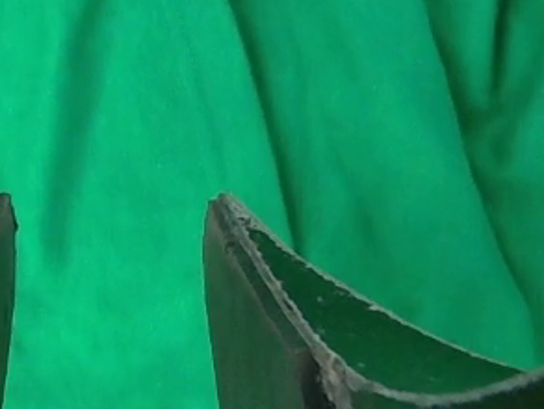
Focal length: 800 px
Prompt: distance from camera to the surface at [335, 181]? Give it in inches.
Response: roughly 8.5in

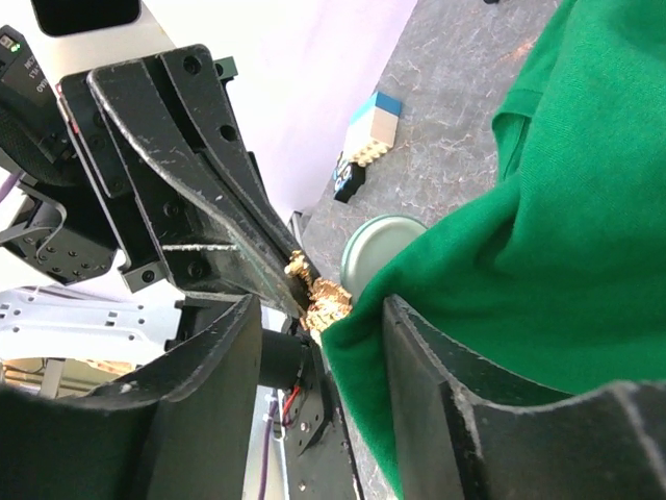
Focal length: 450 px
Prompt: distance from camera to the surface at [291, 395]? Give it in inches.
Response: roughly 19.7in

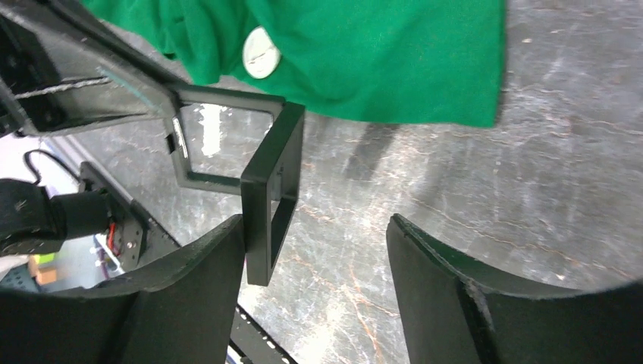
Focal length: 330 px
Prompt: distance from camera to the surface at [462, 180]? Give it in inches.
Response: roughly 7.9in

